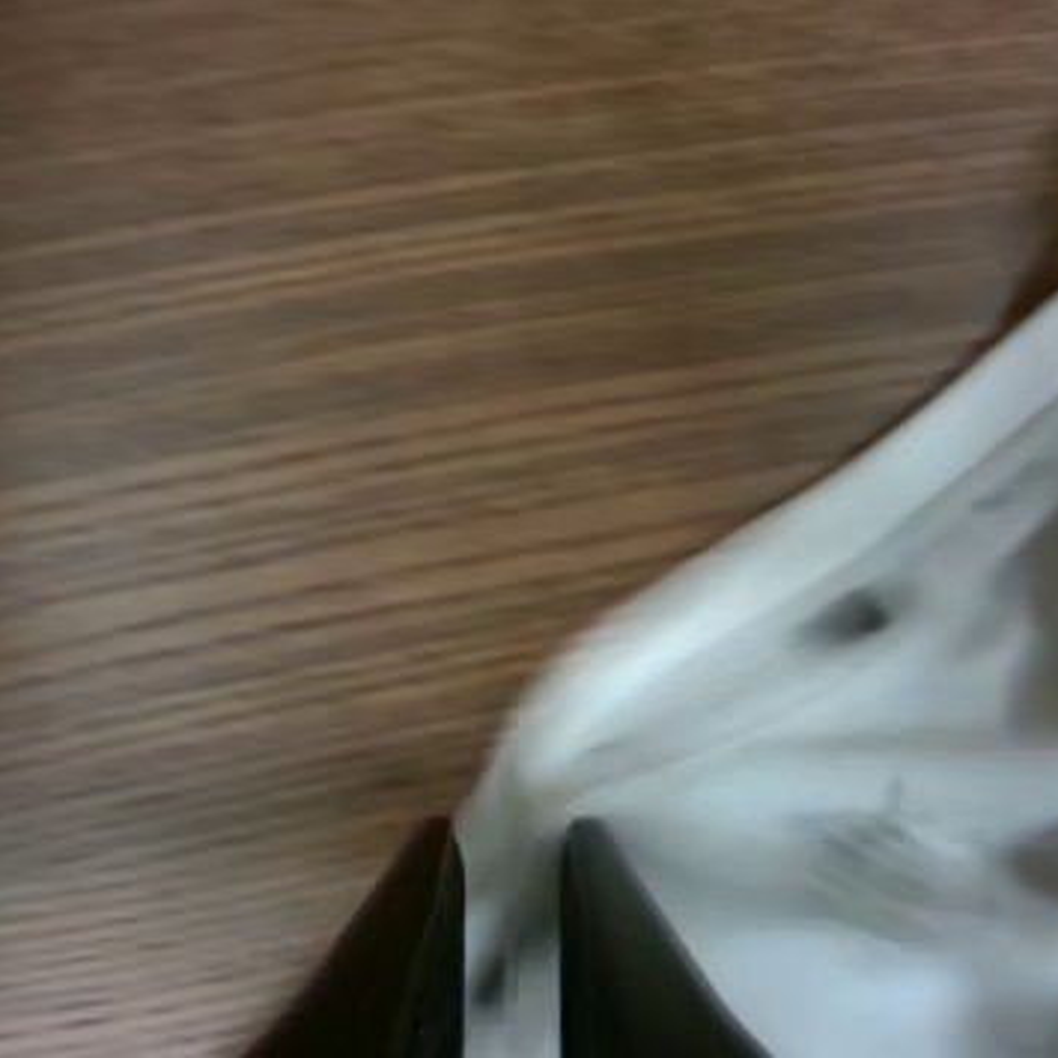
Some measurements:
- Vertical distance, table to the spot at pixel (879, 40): 0.0 cm
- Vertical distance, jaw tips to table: 1.7 cm
